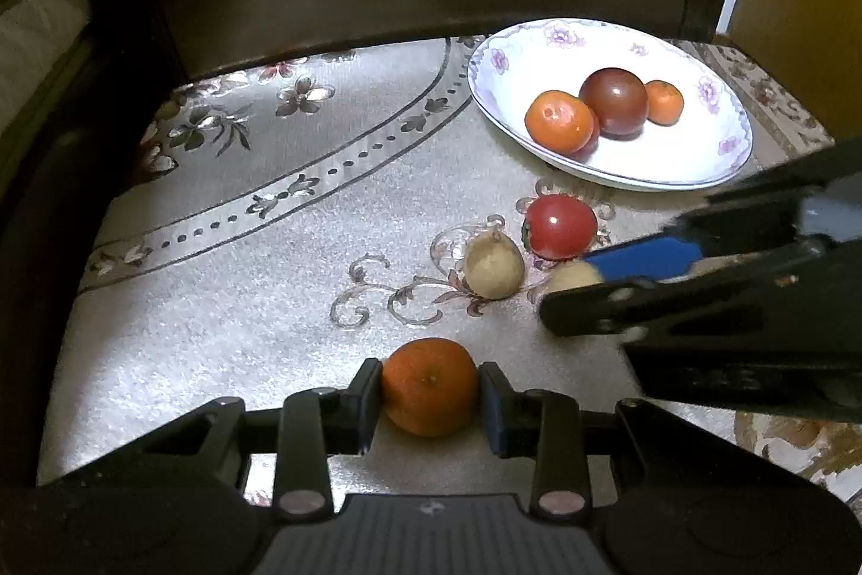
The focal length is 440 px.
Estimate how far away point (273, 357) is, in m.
0.17
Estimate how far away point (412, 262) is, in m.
0.20
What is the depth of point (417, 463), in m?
0.15
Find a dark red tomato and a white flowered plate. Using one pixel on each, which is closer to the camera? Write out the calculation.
Dark red tomato: pixel (560, 227), depth ≈ 18.2 cm
White flowered plate: pixel (531, 57), depth ≈ 27.4 cm
Compare the depths: 18.2 < 27.4
Closer: dark red tomato
